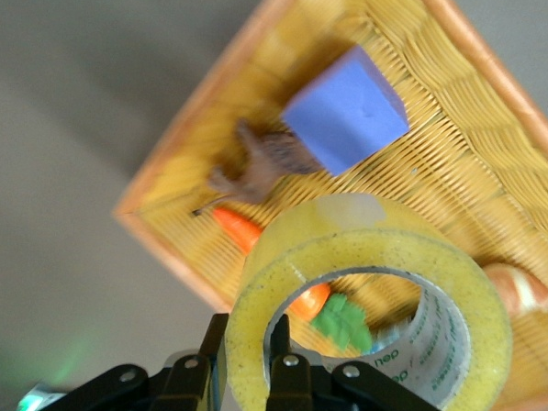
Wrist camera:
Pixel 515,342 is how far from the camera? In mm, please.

344

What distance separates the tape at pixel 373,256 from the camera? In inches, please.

5.0

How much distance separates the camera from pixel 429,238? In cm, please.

12.4

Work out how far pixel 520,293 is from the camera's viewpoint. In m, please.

0.297

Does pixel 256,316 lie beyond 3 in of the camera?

yes

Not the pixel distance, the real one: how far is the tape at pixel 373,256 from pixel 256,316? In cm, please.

4.9

